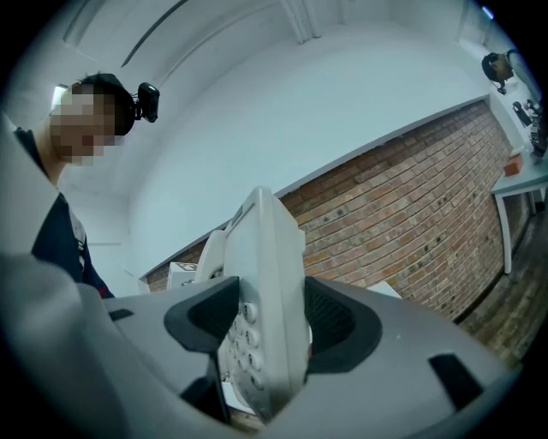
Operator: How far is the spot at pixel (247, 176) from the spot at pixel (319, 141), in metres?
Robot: 0.444 m
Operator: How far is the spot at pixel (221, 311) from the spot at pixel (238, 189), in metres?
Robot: 0.736 m
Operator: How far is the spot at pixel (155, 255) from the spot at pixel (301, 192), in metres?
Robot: 1.670 m
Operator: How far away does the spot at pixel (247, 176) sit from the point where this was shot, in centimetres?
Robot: 73.3 cm
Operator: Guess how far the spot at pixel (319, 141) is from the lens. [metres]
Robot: 0.593 m
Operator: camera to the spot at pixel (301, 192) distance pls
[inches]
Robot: 29.9 in
